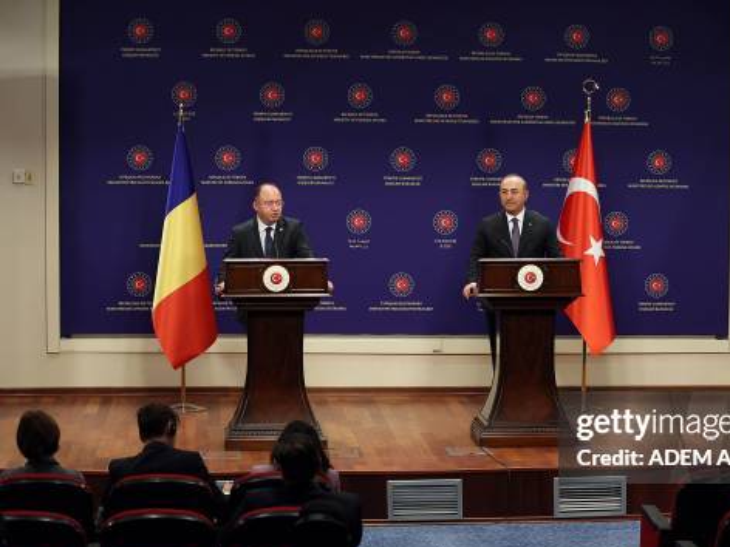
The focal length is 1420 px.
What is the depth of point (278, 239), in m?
9.391
